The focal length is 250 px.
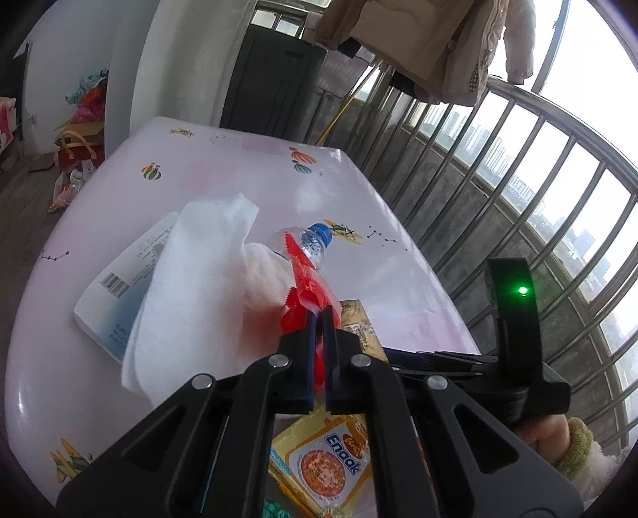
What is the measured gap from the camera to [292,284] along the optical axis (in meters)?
0.185

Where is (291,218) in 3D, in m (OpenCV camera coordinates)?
(-0.041, -0.051, 0.353)

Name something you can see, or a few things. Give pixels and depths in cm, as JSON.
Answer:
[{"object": "red plastic wrapper", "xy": [303, 275], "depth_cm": 13.1}, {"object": "metal balcony railing", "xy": [518, 179], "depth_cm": 63.2}]

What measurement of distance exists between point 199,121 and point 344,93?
853 mm

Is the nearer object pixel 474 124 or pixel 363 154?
pixel 474 124

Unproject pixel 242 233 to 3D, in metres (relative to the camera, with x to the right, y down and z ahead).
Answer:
(-0.050, -0.013, 0.151)

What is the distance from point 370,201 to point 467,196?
64.9 cm

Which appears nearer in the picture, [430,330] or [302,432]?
[302,432]

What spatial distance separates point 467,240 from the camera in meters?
0.873

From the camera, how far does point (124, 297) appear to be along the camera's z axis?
0.146 m

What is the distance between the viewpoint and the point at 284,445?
127mm

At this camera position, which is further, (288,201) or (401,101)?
(401,101)

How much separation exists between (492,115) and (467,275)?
2.246 ft

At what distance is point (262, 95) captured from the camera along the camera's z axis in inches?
30.17

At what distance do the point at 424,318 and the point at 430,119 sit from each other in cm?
115.3

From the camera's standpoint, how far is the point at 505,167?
0.682 meters

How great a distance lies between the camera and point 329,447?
5.53 inches

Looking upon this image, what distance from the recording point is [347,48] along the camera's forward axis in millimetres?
666
